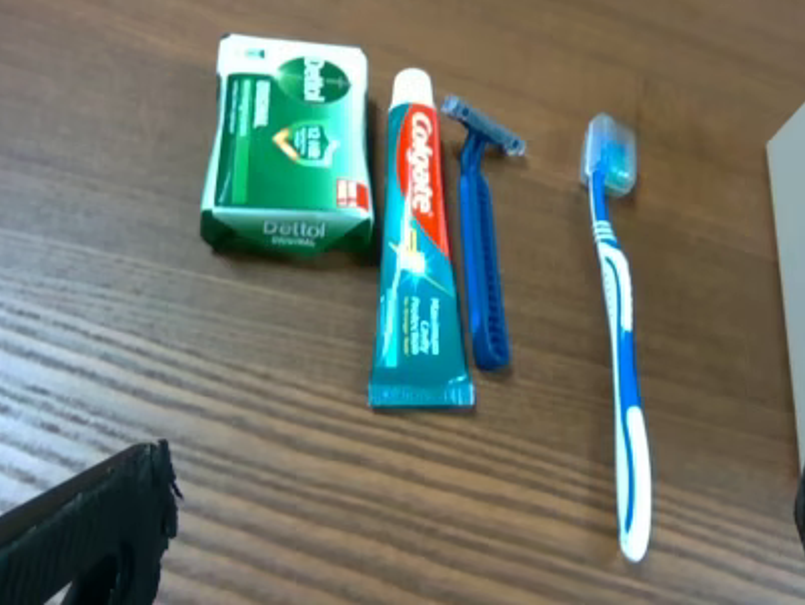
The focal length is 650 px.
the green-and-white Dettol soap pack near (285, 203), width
~51 mm
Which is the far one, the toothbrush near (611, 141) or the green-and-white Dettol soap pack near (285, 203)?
the toothbrush
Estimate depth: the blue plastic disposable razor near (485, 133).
~278 mm
